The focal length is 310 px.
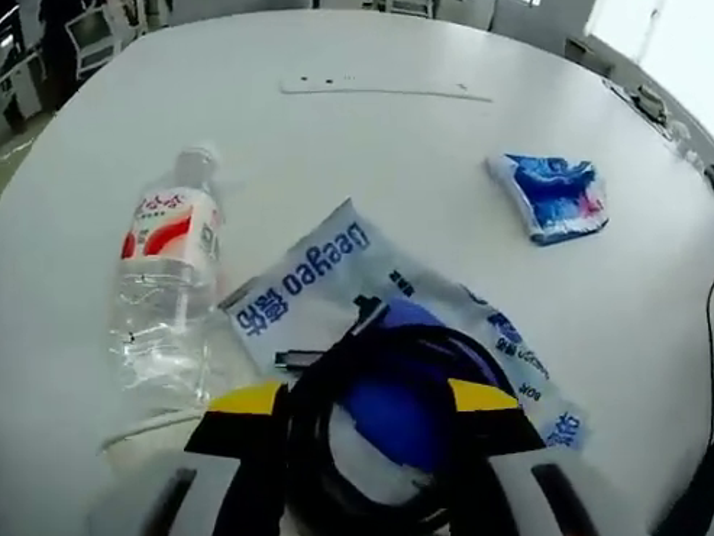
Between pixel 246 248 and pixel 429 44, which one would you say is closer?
pixel 246 248

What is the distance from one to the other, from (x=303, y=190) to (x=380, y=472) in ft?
0.636

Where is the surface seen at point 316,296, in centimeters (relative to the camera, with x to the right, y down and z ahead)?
(-2.2, 1.5, 16.6)

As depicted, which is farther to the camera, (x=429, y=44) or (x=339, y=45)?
(x=429, y=44)

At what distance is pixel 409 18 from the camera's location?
0.648 m

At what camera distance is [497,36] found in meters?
0.711

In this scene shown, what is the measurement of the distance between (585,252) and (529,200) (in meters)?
0.079

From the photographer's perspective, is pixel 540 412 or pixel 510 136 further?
pixel 510 136

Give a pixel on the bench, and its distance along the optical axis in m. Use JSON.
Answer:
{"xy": [371, 36], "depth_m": 0.476}

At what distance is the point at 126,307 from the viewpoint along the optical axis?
0.110 meters

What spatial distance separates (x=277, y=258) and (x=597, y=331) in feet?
0.805

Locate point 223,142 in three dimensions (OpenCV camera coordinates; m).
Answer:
(-0.126, -0.115, 0.250)

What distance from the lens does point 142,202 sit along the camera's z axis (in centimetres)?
13.8

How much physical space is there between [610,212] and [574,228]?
0.358 feet

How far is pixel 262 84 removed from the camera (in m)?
0.320

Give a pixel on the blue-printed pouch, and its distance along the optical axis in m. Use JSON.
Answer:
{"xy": [385, 319], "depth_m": 0.152}

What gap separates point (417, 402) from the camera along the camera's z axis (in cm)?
12.7

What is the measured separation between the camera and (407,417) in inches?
4.99

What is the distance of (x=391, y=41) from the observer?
1.549 ft

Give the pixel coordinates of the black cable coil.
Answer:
(378, 449)
